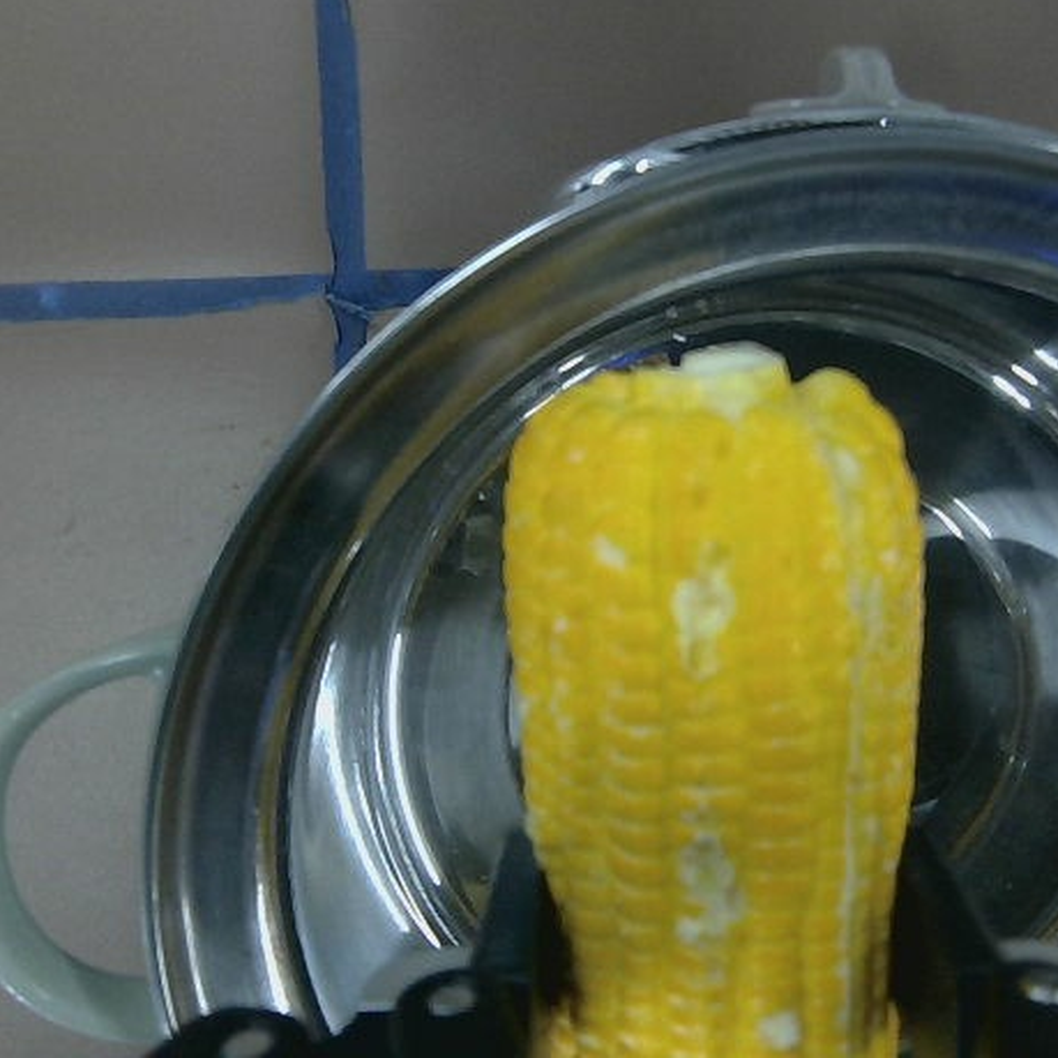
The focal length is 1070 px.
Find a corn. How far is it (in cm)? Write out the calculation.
Location: (718, 715)
Edge pixels: (517, 703), (918, 703)
Apparent size = 918 - 517 = 401 px
Physical size ≈ 5.2 cm
Depth = focal length * physical size / apparent size = 1070 * 5.2 / 401 = 13.9 cm
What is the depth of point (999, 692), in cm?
27.2
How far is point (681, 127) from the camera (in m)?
0.28
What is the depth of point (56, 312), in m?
0.28
